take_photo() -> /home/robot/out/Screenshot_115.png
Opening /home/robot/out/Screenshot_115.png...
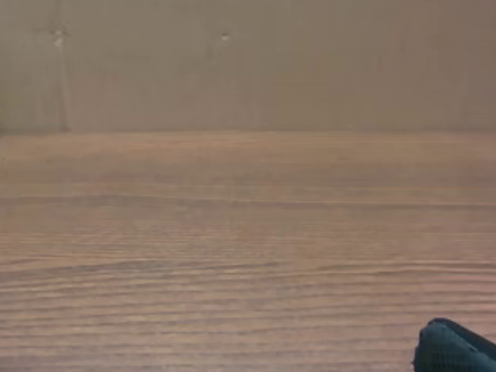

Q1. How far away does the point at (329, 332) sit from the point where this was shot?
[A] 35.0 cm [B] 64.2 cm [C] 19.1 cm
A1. A

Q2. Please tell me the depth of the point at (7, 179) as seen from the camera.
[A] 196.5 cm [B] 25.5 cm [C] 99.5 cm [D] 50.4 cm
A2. D

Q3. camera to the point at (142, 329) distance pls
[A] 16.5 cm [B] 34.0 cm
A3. B

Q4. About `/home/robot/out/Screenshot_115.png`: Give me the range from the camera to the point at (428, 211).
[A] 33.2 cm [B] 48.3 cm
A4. B

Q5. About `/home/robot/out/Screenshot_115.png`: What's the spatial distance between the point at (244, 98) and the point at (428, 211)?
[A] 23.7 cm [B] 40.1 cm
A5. A

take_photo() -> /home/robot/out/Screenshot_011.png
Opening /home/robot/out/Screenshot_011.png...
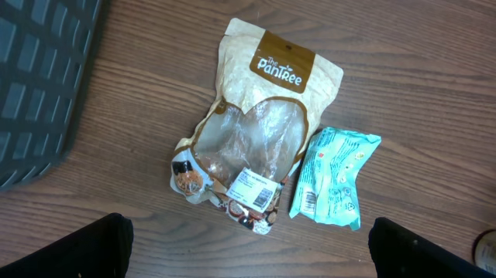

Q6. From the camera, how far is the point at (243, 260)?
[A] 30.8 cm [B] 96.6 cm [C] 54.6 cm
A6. A

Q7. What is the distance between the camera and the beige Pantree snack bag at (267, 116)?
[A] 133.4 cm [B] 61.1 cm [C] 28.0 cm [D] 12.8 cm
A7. C

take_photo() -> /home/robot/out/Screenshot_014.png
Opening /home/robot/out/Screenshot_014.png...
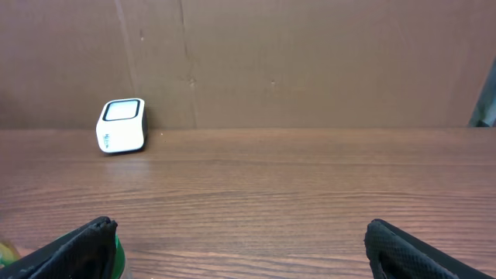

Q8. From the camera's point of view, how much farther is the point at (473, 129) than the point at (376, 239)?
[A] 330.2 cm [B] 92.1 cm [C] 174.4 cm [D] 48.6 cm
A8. D

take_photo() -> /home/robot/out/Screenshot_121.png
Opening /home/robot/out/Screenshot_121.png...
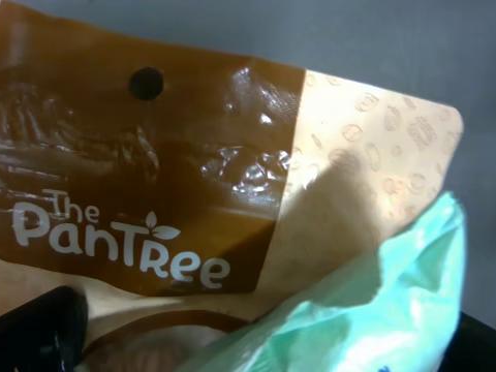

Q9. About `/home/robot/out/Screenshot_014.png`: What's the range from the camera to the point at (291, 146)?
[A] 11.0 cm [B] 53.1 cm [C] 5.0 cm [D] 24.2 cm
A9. B

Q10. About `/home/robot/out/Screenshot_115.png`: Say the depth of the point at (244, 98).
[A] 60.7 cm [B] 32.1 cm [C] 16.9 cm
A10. A

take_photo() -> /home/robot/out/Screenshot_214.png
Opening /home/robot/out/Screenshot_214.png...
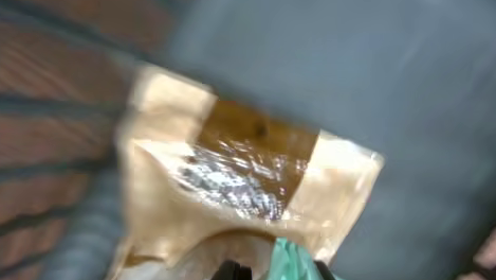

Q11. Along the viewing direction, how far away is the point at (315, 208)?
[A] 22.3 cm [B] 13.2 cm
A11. A

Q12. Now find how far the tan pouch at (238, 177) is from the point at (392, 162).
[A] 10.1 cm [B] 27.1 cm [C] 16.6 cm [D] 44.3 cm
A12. A

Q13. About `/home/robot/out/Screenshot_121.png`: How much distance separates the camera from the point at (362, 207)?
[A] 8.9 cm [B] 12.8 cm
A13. A

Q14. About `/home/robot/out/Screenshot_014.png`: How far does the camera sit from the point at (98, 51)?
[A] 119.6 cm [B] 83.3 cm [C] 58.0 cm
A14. C

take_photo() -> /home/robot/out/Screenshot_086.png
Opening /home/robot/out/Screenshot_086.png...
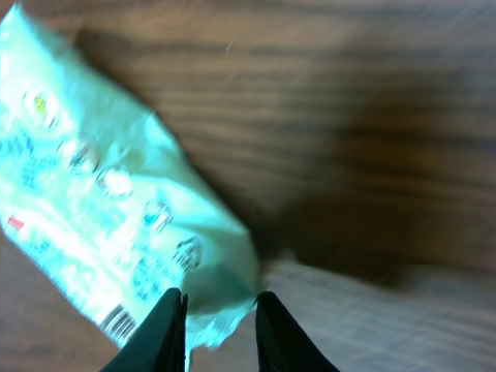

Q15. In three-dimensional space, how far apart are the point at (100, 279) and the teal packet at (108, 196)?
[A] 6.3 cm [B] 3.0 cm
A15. B

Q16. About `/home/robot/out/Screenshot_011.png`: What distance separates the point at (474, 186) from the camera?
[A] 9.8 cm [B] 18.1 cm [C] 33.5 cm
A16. C

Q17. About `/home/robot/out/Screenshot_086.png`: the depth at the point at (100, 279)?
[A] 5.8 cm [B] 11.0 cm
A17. B

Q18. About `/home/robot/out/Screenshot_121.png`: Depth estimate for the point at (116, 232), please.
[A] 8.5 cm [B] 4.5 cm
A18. A

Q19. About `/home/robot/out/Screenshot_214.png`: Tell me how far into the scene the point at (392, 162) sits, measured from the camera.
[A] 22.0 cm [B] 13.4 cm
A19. A

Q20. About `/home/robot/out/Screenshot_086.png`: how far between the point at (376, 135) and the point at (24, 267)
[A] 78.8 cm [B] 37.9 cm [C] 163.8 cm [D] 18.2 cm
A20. D

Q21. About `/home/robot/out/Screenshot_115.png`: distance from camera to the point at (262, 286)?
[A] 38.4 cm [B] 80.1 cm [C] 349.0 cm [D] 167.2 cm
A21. A

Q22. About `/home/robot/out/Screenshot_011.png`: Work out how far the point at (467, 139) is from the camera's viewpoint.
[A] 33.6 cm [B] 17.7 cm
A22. A

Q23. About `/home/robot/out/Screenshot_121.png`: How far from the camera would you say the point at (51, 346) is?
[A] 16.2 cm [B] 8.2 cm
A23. B

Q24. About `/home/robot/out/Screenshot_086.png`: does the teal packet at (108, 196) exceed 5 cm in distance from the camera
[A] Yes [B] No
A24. A

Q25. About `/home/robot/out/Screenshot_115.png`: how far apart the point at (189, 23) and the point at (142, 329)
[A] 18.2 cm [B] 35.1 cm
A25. B

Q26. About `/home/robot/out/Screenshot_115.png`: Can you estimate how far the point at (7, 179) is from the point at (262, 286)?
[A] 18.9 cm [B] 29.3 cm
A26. B

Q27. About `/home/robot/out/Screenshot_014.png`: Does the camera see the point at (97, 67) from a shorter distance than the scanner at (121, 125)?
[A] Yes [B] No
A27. B

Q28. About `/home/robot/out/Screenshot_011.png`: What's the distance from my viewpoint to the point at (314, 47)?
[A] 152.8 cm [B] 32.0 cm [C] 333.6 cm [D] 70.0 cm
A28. B

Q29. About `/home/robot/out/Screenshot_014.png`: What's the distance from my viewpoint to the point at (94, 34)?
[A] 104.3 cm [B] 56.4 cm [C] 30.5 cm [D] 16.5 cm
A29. B

